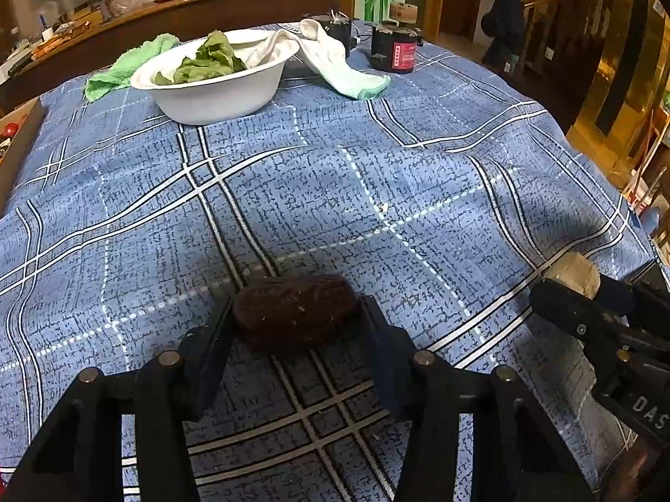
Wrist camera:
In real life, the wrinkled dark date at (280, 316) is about 47mm long.
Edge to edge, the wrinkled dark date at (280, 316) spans 29mm.
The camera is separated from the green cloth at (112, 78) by 299mm.
